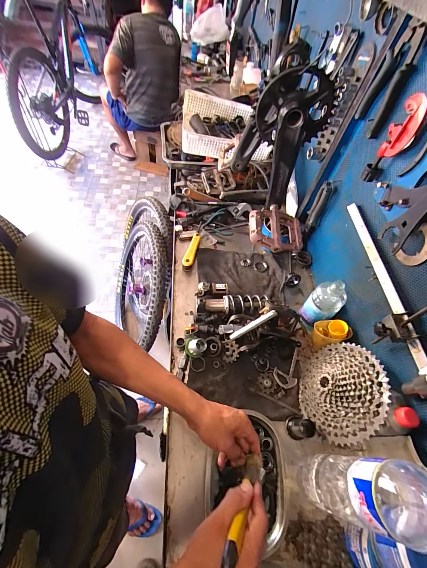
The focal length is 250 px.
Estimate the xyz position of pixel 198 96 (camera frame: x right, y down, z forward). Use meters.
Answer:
(-0.054, -0.682, 0.924)

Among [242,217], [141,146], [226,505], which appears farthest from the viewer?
[141,146]

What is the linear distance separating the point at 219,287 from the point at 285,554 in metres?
0.535

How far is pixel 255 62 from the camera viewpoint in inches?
49.01

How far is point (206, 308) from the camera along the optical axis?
651mm

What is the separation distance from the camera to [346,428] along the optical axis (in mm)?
471

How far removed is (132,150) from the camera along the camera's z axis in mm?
2282

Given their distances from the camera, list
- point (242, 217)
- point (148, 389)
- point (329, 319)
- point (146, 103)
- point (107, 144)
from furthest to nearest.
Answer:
point (107, 144) > point (146, 103) > point (242, 217) > point (329, 319) > point (148, 389)

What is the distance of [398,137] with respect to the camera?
44.9cm

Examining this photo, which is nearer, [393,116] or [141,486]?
[393,116]

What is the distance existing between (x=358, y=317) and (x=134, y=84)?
2038mm

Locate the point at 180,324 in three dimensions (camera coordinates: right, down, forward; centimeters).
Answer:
(-8.7, 10.6, 66.1)

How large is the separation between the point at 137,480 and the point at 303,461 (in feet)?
3.217

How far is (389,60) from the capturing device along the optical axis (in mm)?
484

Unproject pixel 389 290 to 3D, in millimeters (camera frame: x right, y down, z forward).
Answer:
(327, 13, 472)

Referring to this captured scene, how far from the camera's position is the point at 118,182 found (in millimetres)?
2186

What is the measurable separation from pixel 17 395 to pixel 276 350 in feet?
1.786

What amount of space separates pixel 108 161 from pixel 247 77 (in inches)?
61.64

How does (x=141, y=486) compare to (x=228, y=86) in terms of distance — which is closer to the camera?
(x=141, y=486)

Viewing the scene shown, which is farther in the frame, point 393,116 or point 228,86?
point 228,86

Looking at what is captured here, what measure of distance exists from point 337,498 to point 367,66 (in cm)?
88.6

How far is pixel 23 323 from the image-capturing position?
0.231m

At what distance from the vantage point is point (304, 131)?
0.415m
